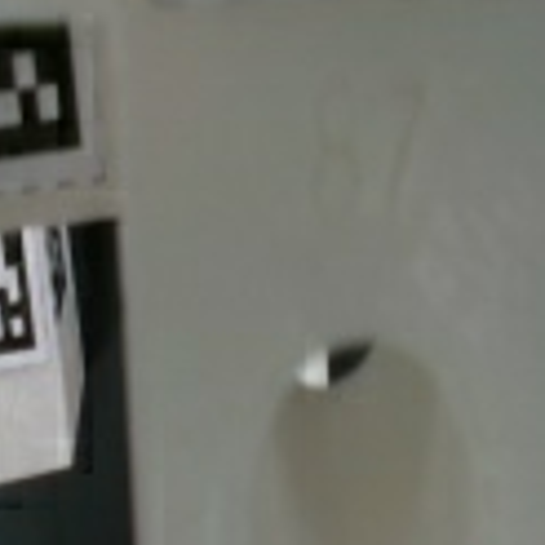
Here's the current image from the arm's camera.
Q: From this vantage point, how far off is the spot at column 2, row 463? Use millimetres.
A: Approximately 178 mm.
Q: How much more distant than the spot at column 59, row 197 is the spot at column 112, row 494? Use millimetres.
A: The spot at column 112, row 494 is 120 mm farther back.
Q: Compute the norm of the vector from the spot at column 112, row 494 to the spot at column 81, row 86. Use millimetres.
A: I get 135 mm.
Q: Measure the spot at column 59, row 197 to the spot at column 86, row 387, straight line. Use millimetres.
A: My estimate is 119 mm.
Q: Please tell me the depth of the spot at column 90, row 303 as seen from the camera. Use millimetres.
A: Approximately 204 mm.
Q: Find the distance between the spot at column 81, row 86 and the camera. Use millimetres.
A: Maybe 95 mm.
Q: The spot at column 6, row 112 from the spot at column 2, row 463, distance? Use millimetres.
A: I'd say 98 mm.
